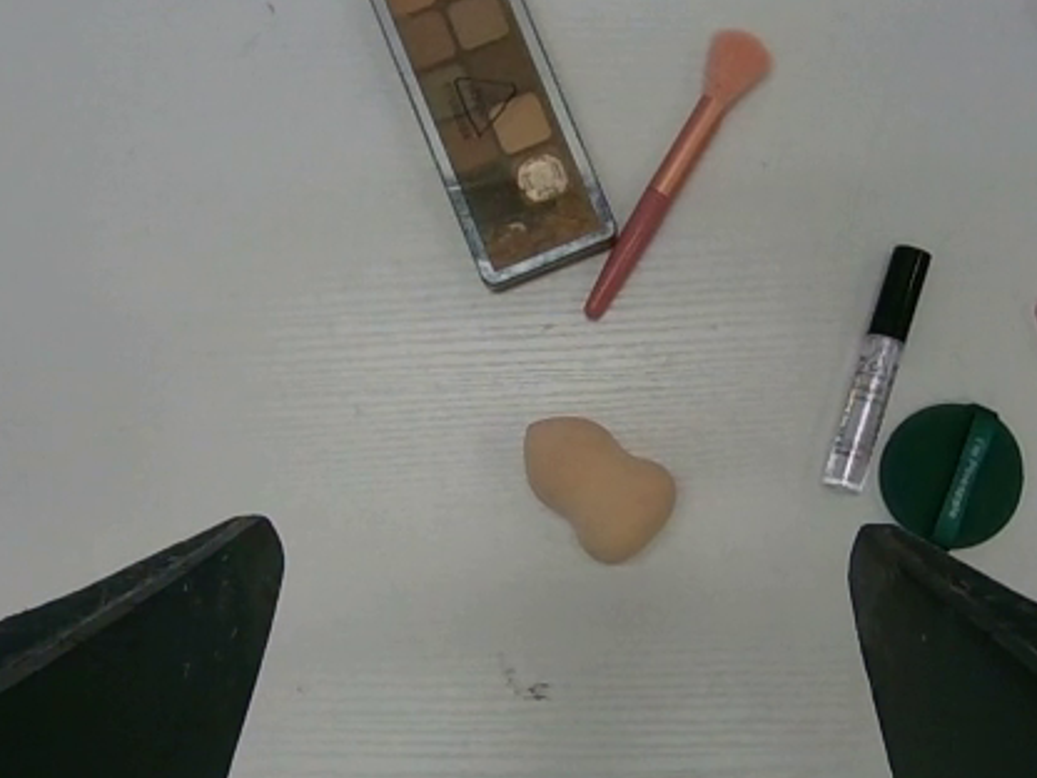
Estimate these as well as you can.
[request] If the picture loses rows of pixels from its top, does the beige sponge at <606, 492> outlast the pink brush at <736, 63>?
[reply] yes
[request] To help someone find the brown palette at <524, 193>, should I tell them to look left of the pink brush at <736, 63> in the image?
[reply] yes
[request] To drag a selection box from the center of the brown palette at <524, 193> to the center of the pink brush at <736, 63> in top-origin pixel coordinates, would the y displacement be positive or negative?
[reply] negative
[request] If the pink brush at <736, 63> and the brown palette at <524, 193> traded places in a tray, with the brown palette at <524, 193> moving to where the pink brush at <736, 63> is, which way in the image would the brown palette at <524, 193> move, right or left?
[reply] right
